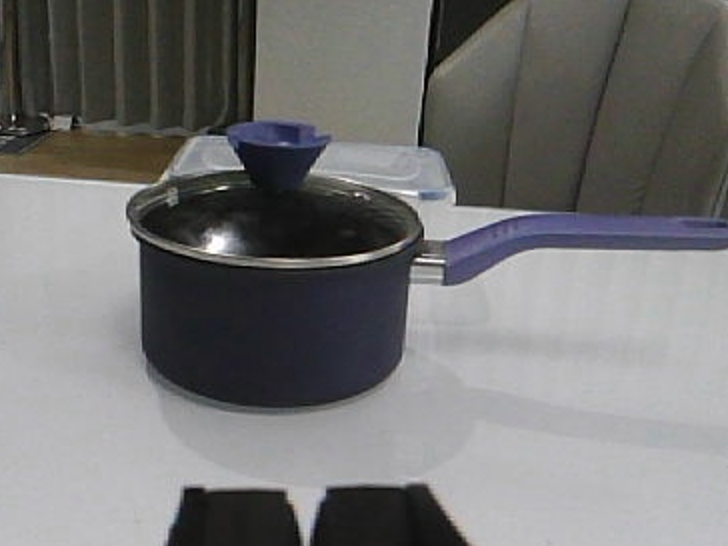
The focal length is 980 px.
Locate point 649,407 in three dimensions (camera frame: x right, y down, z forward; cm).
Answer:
(16.5, 7.8, 59.0)

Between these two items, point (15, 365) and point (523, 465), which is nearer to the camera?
point (523, 465)

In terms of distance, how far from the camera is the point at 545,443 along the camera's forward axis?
0.539m

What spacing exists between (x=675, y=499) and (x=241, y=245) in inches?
10.05

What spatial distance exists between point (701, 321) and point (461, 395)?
23.0 centimetres

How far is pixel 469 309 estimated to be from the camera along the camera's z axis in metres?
0.705

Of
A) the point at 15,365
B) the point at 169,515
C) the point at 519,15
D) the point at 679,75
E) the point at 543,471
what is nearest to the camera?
the point at 169,515

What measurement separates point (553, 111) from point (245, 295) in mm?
1245

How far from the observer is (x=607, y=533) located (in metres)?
0.465

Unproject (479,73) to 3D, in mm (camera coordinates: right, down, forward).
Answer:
(186, -325, 1634)

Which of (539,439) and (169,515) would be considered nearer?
(169,515)

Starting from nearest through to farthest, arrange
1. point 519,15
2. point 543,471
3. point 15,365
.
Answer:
point 543,471, point 15,365, point 519,15

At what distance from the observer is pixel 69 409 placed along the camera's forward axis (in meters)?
0.527

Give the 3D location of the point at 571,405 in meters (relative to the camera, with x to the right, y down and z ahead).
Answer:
(0.119, 0.077, 0.581)

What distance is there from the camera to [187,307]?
0.528 meters

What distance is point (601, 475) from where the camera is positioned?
51.3cm

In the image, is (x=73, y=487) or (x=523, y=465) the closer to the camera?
(x=73, y=487)

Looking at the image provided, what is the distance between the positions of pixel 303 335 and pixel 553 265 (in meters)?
0.340

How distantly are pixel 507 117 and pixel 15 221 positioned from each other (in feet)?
3.408

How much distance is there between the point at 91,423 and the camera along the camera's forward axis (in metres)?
0.513

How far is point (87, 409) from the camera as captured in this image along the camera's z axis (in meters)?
0.529

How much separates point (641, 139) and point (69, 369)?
122.1cm

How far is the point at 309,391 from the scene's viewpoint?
54.1 centimetres
